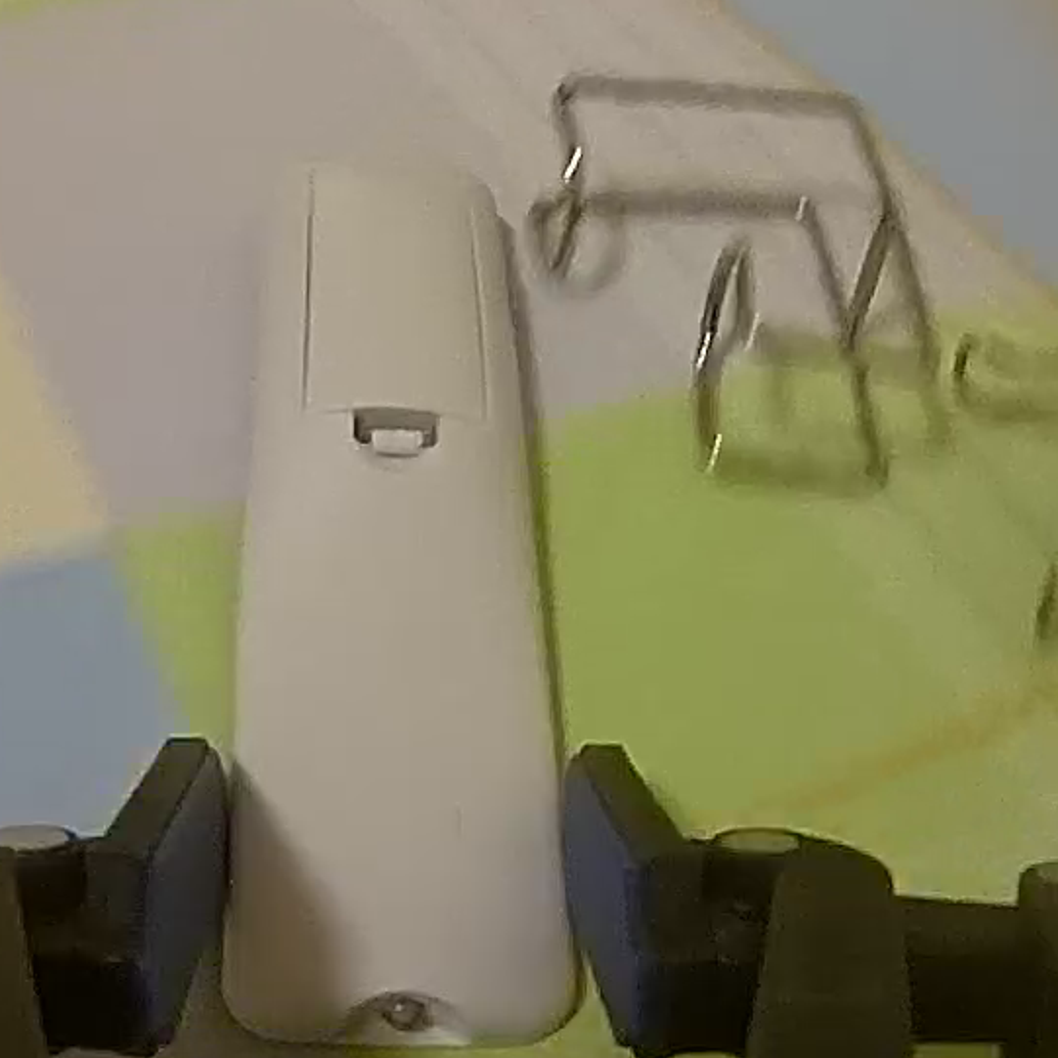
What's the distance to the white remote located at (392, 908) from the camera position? 14.3 cm, roughly.
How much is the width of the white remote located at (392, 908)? I'd put it at 3.4 cm.
